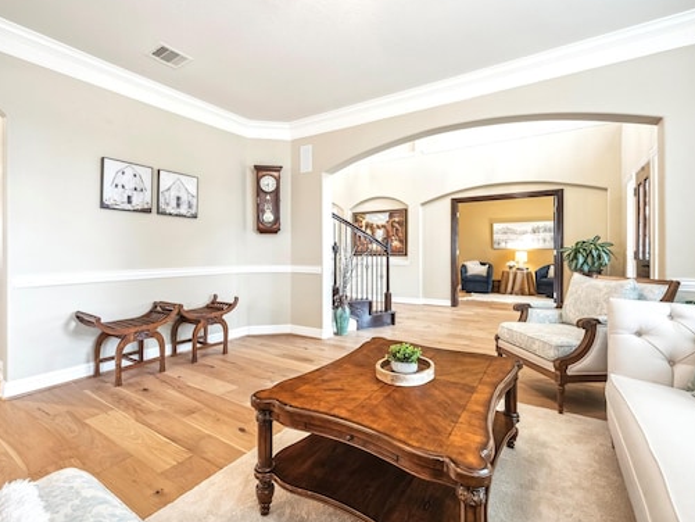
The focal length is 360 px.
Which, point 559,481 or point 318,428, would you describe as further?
point 559,481

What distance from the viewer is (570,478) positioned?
5.95 ft

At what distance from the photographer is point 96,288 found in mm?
2918

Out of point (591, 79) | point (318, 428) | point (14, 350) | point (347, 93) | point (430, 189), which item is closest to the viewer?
point (318, 428)

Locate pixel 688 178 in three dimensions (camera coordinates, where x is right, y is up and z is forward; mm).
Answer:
(2392, 589, 2748)

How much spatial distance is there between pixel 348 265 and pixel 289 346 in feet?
6.05

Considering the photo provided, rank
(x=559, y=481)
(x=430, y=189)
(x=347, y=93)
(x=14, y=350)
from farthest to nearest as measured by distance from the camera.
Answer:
(x=430, y=189)
(x=347, y=93)
(x=14, y=350)
(x=559, y=481)

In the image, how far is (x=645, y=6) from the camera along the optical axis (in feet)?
8.24

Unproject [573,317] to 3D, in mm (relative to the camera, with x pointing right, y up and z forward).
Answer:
(1797, -447, 3065)

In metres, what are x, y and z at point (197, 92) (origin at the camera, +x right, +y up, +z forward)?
(-1.53, 1.71, 3.46)

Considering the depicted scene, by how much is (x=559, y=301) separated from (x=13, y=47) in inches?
300

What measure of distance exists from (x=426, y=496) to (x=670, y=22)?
3.44 metres

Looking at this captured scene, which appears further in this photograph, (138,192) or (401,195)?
(401,195)

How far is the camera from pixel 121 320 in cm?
307

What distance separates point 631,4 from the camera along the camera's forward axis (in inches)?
97.9

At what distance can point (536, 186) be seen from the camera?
6.63 m

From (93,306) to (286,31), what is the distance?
2733 millimetres

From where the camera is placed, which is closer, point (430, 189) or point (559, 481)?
point (559, 481)

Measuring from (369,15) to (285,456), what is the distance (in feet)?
8.92

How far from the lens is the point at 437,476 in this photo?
111cm

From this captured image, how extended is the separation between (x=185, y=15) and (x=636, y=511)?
3453 mm

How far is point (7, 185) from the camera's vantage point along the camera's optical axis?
2374 millimetres

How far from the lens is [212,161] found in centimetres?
393
